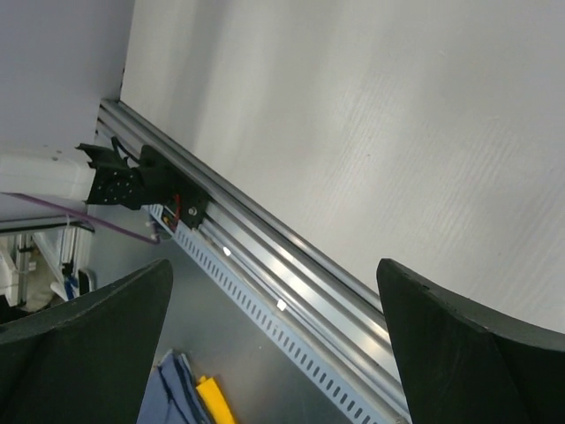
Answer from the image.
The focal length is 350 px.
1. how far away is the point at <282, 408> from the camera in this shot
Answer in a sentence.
The point at <282, 408> sits 0.476 m from the camera.
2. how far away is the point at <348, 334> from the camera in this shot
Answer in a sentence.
The point at <348, 334> sits 0.399 m from the camera.
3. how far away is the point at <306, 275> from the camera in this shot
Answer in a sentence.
The point at <306, 275> sits 0.430 m from the camera.
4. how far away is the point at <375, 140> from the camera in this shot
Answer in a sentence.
The point at <375, 140> sits 0.352 m from the camera.
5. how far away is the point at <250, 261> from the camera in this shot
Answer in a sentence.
The point at <250, 261> sits 0.489 m from the camera.
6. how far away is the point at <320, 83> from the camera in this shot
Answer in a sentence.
The point at <320, 83> sits 0.385 m from the camera.
